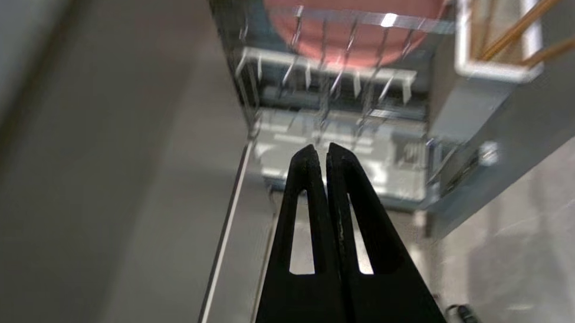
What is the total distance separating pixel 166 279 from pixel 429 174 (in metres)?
0.523

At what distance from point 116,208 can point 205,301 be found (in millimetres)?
233

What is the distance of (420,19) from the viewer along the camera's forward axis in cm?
43.3

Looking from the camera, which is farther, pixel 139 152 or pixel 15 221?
pixel 139 152

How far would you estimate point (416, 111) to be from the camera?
55.8 cm

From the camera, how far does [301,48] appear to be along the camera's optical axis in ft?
1.672

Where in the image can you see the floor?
(546, 236)

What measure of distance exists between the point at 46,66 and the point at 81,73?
0.070 ft

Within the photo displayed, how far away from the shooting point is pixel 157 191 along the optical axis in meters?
0.272

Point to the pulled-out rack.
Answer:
(324,79)

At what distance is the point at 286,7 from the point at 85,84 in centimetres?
33.7

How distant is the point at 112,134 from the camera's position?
21.1 cm

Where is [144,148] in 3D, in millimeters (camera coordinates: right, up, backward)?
(-92, 8, -248)

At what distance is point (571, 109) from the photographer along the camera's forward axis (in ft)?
1.301

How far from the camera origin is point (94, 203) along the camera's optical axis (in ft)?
0.659

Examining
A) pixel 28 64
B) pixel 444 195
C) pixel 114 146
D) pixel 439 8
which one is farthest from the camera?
pixel 444 195

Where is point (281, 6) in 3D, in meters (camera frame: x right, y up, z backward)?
(-0.007, 0.186, -0.468)

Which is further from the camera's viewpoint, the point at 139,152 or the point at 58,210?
the point at 139,152

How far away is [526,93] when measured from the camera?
1.557 ft
